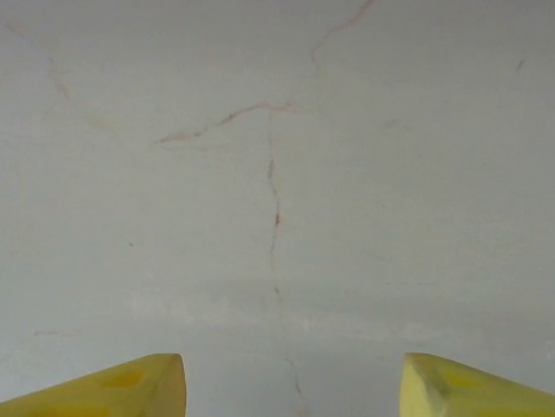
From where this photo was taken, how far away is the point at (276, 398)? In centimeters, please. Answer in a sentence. From where the picture was taken, the point at (276, 398) is about 17.1 centimeters away.
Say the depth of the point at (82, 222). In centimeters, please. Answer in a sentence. Measured from the camera, the point at (82, 222) is 17.3 centimeters away.
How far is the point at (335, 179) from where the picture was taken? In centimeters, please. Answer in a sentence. The estimated depth of the point at (335, 179) from the camera is 15.0 centimeters.
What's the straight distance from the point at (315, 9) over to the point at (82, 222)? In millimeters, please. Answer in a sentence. The direct distance between the point at (315, 9) and the point at (82, 222) works out to 103 millimeters.
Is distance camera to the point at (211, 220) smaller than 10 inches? Yes.
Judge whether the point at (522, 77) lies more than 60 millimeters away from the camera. Yes.
